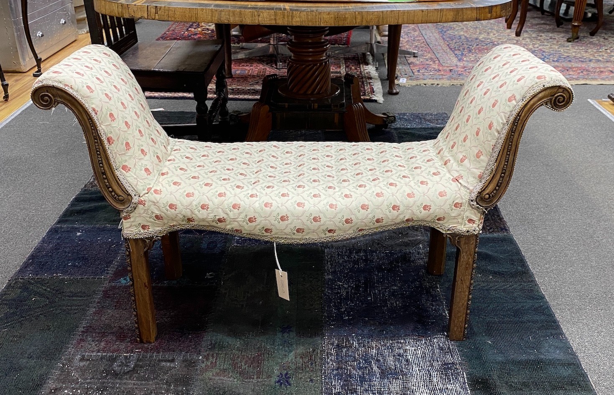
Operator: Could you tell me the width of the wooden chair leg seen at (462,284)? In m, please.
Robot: approximately 0.05m
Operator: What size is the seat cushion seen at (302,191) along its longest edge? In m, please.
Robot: approximately 0.77m
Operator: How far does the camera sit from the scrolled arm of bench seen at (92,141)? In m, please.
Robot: approximately 1.90m
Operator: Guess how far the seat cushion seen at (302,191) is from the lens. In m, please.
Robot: approximately 1.98m
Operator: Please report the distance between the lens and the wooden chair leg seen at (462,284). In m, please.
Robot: approximately 2.07m
